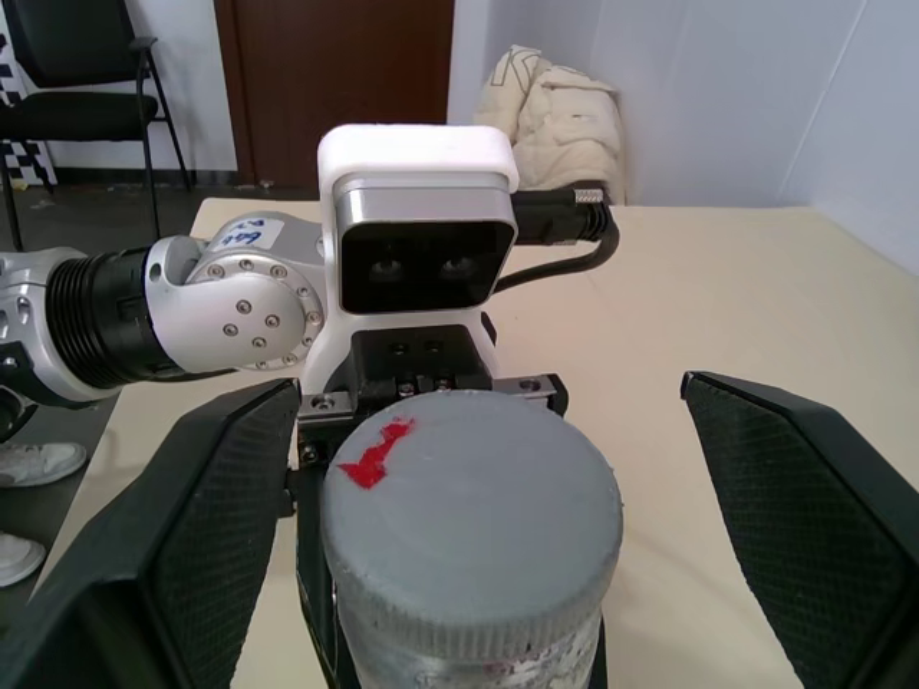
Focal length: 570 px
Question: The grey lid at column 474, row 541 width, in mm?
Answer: 42

